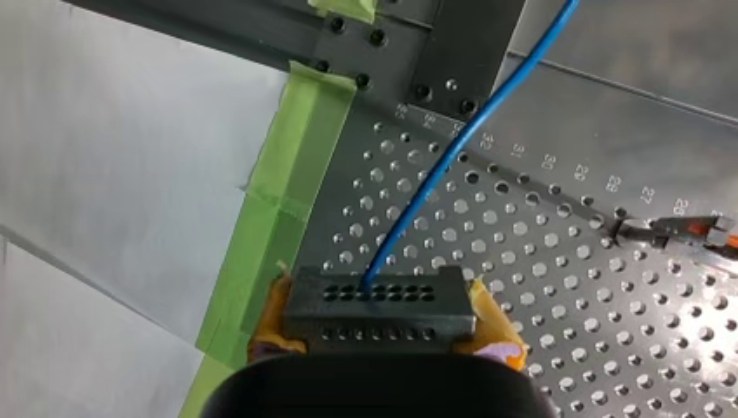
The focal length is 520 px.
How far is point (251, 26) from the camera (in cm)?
37.9
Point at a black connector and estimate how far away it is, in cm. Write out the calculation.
Pixel: (378, 303)
Endpoints: (286, 309), (472, 309)
Size in the image = 472 - 286 = 186 px
Physical size ≈ 4.1 cm
Depth = focal length × physical size / size in the image = 520 × 4.1 / 186 = 11.5 cm
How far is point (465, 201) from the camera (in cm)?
34.0
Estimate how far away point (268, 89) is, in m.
0.370
